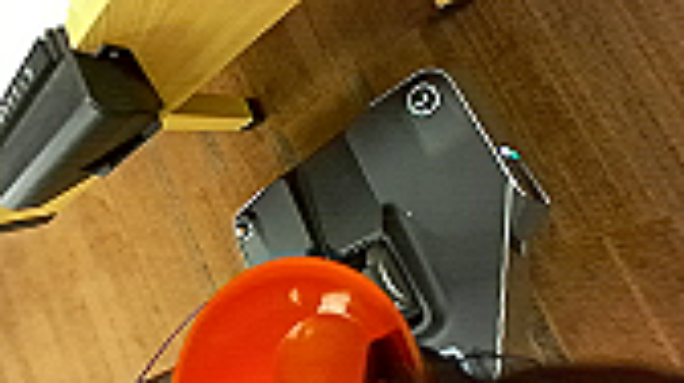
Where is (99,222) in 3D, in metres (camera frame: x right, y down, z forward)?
(-1.224, 0.156, 1.865)

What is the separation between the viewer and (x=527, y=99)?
2.613 feet

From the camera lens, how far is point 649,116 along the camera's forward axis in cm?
70.1

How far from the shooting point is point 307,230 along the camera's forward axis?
32.15 inches

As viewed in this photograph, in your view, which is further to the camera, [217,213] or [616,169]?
[217,213]

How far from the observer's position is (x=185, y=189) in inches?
57.61

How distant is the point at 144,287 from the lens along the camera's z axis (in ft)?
5.703

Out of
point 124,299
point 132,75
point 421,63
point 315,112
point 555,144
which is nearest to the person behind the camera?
point 132,75

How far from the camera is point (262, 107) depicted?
1194 mm

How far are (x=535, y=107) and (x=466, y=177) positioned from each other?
0.318 m

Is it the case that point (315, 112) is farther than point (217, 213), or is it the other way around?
point (217, 213)

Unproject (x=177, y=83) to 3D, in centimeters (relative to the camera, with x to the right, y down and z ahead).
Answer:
(-17.3, -11.4, 38.8)

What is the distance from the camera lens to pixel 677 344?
721 mm

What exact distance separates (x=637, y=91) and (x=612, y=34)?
12.1 cm

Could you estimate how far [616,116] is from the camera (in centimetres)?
72.5

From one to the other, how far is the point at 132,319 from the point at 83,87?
76.11 inches

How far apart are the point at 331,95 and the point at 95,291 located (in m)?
1.820

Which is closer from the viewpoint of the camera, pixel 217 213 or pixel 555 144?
pixel 555 144

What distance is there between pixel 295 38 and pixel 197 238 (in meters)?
0.865

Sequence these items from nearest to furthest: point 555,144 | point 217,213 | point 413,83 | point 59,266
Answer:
point 413,83, point 555,144, point 217,213, point 59,266

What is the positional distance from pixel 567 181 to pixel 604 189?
6.6cm

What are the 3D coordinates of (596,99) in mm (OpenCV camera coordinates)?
(513, -184, 738)

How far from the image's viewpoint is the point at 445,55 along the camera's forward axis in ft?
2.862
